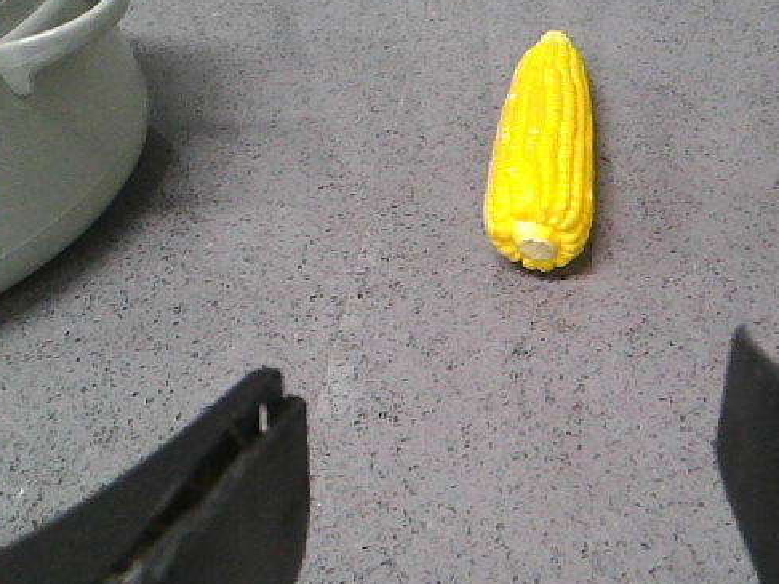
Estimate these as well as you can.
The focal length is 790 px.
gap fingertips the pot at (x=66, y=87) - 32.1 centimetres.
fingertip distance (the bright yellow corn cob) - 23.6 centimetres.
